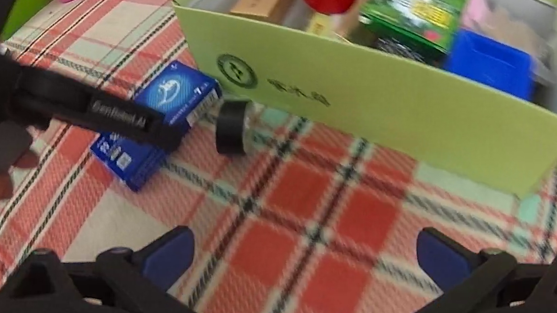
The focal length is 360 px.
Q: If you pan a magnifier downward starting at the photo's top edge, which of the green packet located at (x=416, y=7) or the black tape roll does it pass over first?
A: the green packet
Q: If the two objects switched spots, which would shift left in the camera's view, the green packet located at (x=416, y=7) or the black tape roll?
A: the green packet
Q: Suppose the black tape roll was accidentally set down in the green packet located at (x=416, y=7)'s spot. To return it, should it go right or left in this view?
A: left
